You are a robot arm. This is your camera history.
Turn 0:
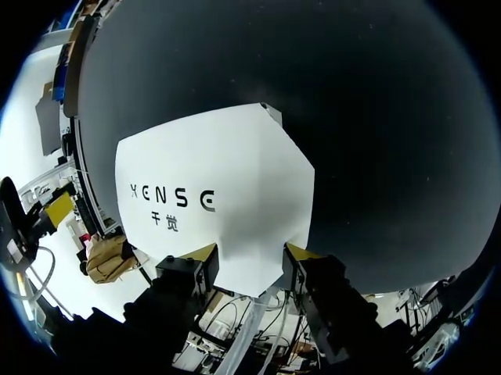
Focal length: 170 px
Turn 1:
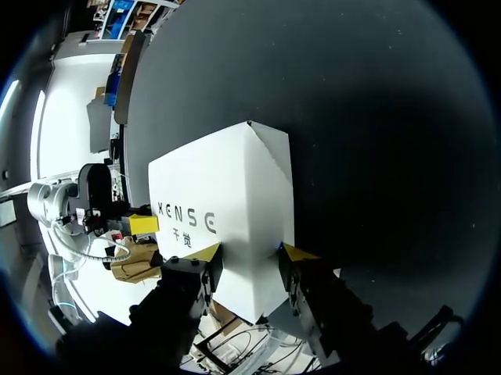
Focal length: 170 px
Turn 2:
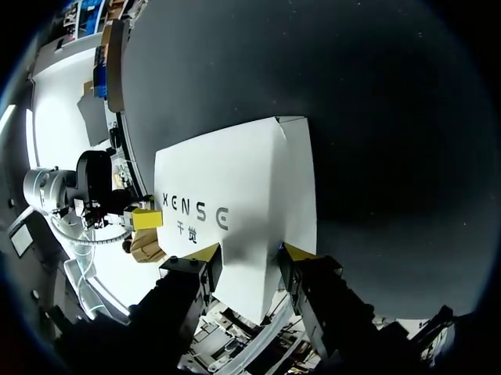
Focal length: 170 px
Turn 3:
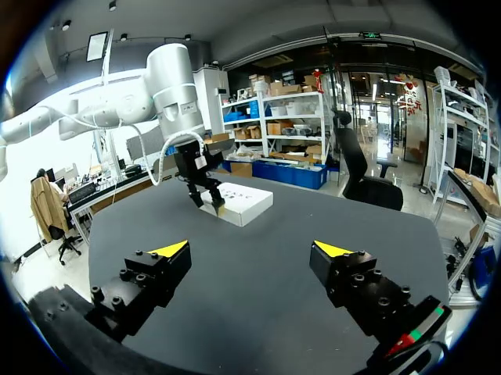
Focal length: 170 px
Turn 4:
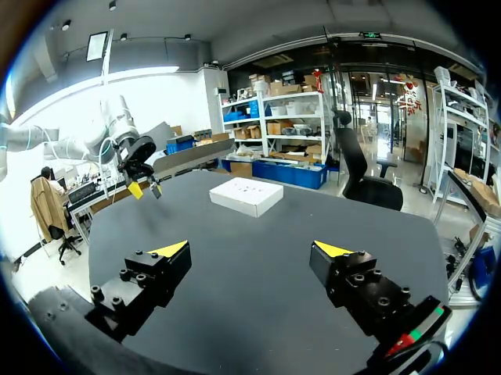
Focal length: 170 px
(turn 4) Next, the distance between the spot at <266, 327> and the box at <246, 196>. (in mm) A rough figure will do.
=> 351 millimeters
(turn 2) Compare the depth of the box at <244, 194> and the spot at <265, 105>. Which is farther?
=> the spot at <265, 105>
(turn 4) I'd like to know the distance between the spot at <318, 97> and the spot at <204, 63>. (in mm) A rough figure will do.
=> 2733 millimeters
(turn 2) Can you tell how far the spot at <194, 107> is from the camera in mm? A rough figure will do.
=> 189 millimeters
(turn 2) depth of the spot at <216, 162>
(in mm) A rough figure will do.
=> 117 millimeters
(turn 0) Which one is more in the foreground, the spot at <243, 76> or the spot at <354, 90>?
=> the spot at <354, 90>
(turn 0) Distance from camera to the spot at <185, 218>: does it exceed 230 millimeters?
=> no
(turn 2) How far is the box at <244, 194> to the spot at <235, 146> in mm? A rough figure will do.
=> 31 millimeters
